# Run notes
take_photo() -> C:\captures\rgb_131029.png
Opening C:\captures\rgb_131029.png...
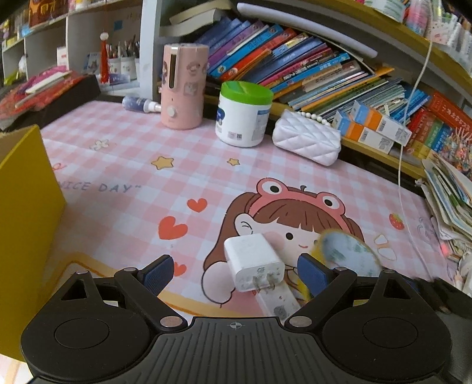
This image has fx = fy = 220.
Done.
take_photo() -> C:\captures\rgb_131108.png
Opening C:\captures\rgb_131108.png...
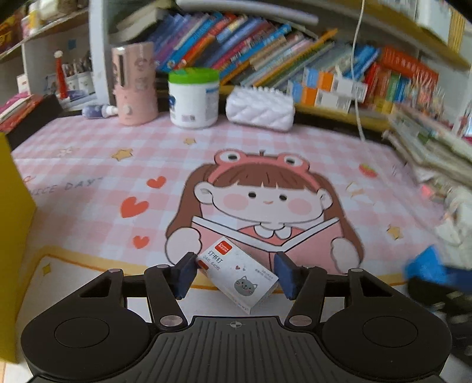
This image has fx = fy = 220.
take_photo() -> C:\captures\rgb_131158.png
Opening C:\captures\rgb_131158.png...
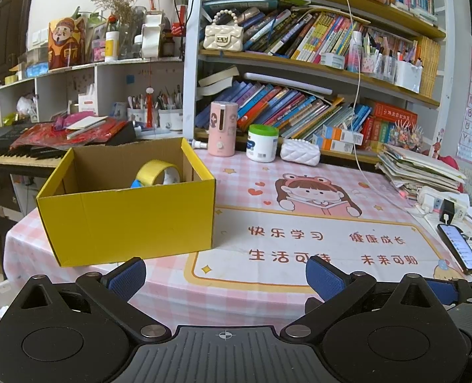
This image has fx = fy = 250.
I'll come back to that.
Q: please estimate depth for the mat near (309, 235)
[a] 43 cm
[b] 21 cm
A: a
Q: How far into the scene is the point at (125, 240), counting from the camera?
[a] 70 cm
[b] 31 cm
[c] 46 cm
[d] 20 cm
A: b
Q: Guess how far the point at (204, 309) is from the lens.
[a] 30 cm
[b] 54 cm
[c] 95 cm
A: a
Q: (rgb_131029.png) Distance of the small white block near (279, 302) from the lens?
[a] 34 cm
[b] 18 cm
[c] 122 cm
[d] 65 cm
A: b
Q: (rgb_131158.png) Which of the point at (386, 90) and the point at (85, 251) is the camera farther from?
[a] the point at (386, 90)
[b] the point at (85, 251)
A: a
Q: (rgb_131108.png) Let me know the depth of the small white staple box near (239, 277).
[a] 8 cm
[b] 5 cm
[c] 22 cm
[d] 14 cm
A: d
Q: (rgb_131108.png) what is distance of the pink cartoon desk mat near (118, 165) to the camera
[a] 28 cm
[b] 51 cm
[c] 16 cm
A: a
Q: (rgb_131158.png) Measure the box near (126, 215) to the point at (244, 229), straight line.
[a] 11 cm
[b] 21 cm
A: b
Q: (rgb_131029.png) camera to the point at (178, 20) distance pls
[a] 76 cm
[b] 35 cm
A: b
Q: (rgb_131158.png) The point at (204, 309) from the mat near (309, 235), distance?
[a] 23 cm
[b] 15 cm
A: a
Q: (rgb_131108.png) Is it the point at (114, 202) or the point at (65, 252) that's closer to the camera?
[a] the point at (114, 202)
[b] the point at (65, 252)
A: b
